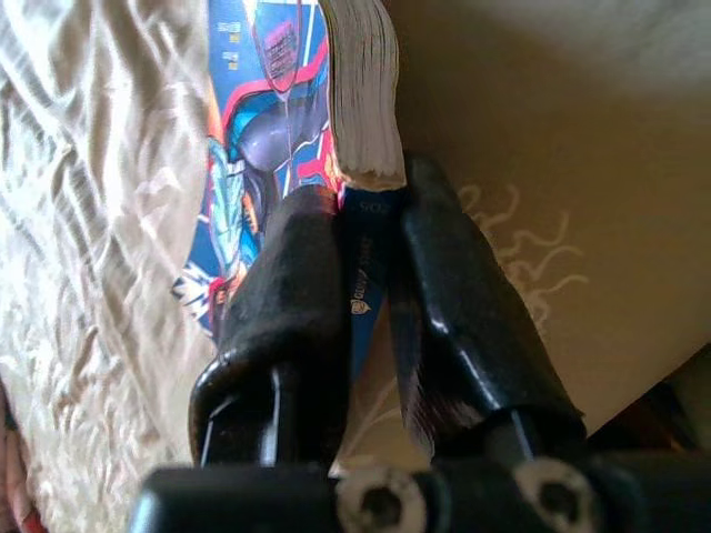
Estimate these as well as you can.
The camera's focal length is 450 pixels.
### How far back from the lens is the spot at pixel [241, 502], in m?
0.052

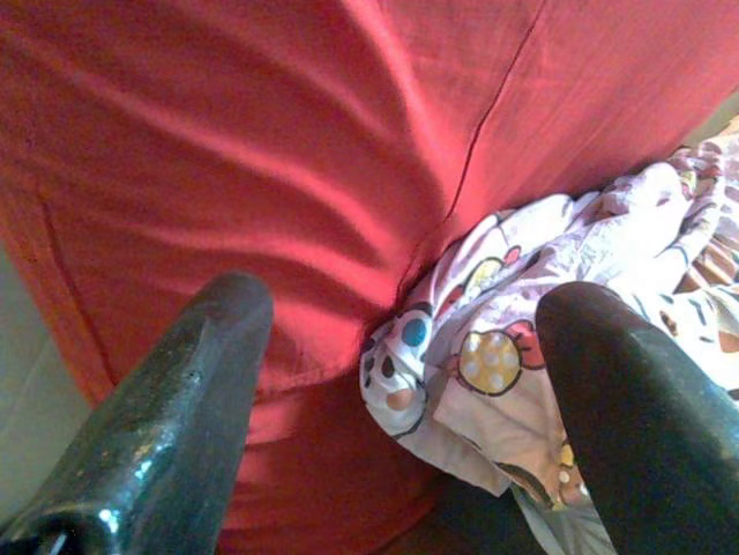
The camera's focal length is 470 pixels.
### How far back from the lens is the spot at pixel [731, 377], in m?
0.425

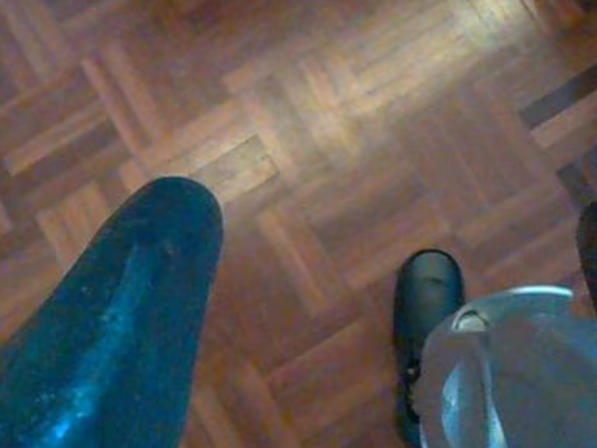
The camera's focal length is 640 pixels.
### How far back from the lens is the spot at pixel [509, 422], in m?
0.245

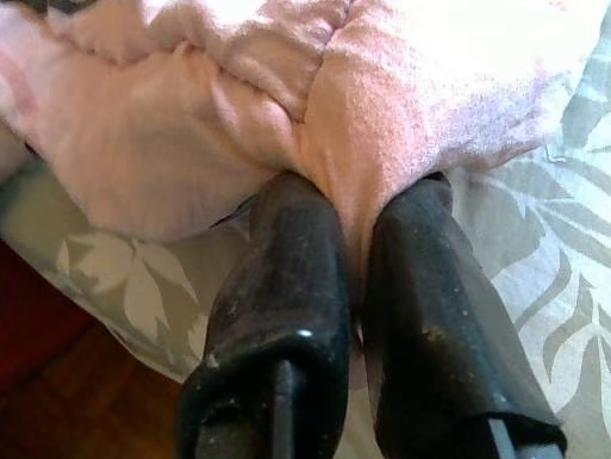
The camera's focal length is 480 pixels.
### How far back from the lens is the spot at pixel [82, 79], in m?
0.241

